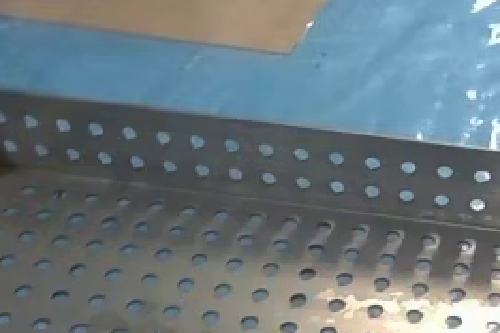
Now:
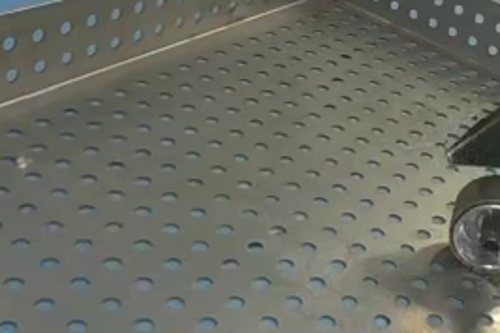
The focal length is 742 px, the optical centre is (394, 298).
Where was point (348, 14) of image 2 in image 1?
[48, 192]
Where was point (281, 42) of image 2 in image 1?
out of view
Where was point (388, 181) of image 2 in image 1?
out of view
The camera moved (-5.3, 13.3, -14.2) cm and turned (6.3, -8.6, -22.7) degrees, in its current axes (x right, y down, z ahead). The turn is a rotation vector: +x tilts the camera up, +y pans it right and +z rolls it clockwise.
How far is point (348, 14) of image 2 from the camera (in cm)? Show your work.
Same point in image 1: (48, 192)
Lens distortion: small
With the camera's turn undone = (48, 192) rotated by (-6.3, 8.6, 22.7) degrees = (224, 180)
Disparity in y = 180 - 14 = 166 px
Pixels from centre = 180 - 298 = -118 px
Depth = (focal length * move down - pixels from centre * move ahead) / disparity = (742 * 13.3 - (-118) * (-14.2)) / 166 = (9868.6 - 1675.6) / 166 = 8193 / 166 = 49.4 cm
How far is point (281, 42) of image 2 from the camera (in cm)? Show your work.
Same point in image 1: out of view, so can't triangulate
Estimated depth ≈ 43.3 cm
